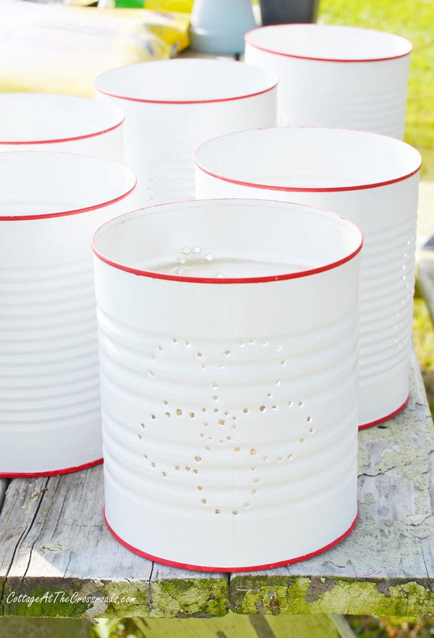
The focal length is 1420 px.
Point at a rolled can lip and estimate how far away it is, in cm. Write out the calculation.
Position in the image: (226, 280)
Edges: (91, 244), (362, 246)
Size in pixels = √((362 − 91)² + (246 − 244)²) = 271 px
Real size ≈ 15.7 cm
Depth = focal length × real size ÷ size in pixels = 1420 × 15.7 ÷ 271 = 82.3 cm
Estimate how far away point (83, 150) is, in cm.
106.3
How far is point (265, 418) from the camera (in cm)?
83.7
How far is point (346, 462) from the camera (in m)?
0.891
